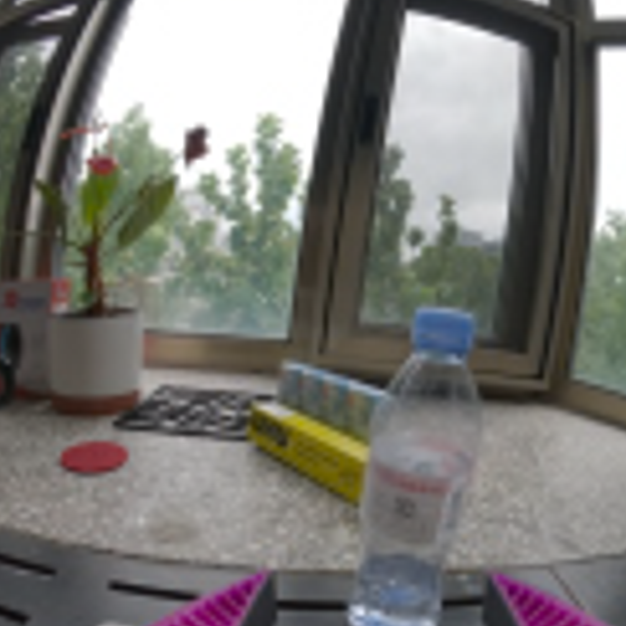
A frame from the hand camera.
camera to the surface at 531,161 distance pls roughly 39.6 inches
What's the camera's distance to the pale stone-like windowsill at 577,464? roughly 22.9 inches
Distance of the surface at 510,274 from the lens? roughly 41.2 inches
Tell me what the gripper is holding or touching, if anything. Nothing that can be clearly seen.
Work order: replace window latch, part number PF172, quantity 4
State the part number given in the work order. The part number is PF172.
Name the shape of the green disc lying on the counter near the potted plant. It's round, but red rather than green.
Depth reading at the surface at 84,392? roughly 24.2 inches
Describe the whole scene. A speckled, pale stone-like surface runs along a set of windows, with leafy trees and a cloudy sky outside. On it are a potted plant, a flat red disc, a dark patterned mat, a yellow box beside a pack of bluish items, and a clear plastic bottle with a blue cap. Two magenta gripper fingers show at the bottom edge.
